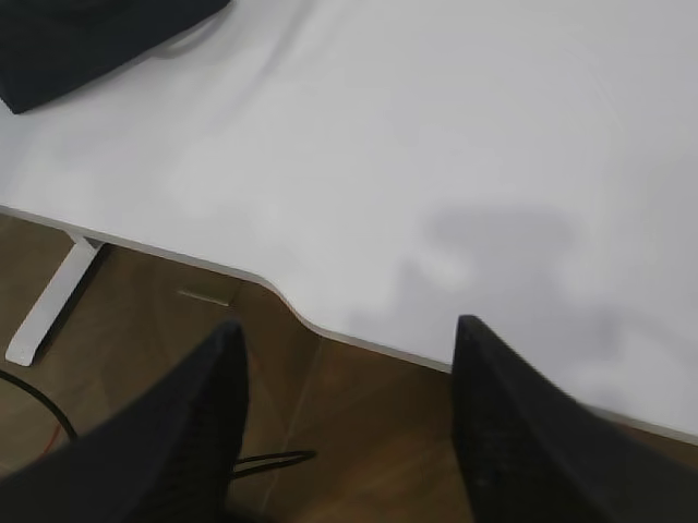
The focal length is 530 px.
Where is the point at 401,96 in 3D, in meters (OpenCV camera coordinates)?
(0.042, -0.120, 0.443)

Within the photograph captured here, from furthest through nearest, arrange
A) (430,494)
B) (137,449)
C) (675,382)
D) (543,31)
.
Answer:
(430,494) → (543,31) → (675,382) → (137,449)

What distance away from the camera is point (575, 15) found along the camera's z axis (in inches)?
18.93

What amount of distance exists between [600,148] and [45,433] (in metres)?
1.253

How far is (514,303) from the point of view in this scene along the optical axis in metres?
0.347

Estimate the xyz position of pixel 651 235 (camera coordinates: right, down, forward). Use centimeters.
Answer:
(20.4, -0.4, 36.6)

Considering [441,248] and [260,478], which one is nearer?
[441,248]

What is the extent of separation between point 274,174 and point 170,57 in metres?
0.171

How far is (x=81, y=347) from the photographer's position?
4.169 ft

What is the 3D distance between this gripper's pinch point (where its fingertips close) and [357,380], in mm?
1109

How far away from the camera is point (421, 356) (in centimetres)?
33.3

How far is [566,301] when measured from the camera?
13.62 inches

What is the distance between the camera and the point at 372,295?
35.5cm

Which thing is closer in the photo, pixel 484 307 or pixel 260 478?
pixel 484 307

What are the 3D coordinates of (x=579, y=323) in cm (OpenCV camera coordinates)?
(14.3, 5.1, 33.8)

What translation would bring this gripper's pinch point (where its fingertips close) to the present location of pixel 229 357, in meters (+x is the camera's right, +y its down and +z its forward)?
(-0.022, -0.003, -0.020)

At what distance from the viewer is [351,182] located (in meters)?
0.402

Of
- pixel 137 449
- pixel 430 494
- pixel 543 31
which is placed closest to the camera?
pixel 137 449

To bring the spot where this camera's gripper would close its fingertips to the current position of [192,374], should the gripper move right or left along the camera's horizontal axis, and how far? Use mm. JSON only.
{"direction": "left", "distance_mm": 26}

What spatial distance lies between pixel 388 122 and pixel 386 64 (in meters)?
0.066

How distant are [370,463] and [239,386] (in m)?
1.088

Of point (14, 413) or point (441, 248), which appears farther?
point (14, 413)

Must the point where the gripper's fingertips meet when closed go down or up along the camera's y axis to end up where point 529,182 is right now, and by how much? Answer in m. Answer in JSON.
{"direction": "up", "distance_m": 0.069}

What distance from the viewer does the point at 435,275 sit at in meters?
0.360

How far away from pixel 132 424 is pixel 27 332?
1.415 metres

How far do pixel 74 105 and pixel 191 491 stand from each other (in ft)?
1.513

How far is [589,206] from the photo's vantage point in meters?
0.381
